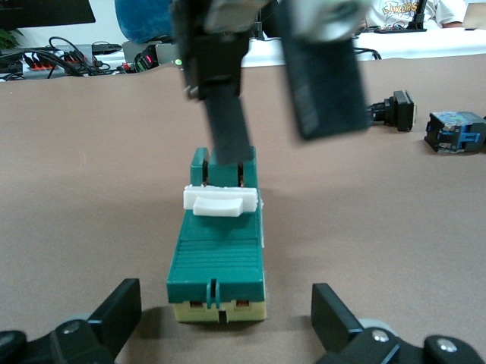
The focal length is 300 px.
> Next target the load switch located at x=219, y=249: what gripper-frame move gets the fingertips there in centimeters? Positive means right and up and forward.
-0.2, 3.3, -2.0
